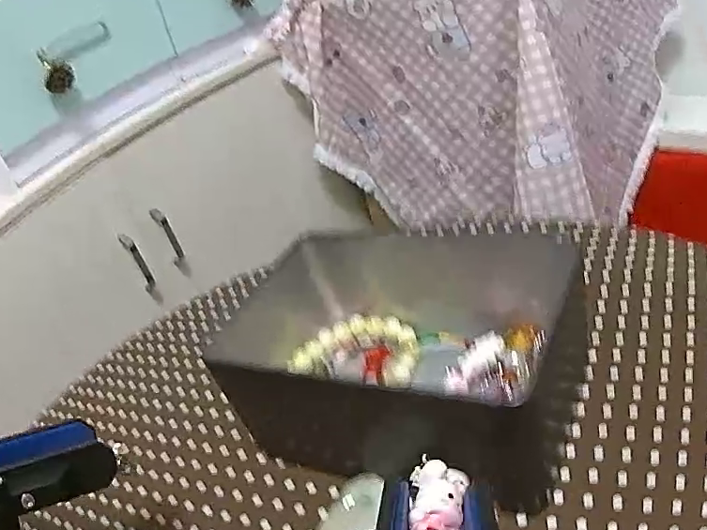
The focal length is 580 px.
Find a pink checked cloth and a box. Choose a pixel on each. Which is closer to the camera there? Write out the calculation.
Pink checked cloth: pixel (499, 82), depth ~ 85.3 cm
Box: pixel (462, 285), depth ~ 27.5 cm
Compare the depths: 27.5 < 85.3
Closer to the camera: box
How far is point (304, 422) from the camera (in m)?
0.23
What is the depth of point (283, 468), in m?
0.27
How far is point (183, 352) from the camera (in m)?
0.36
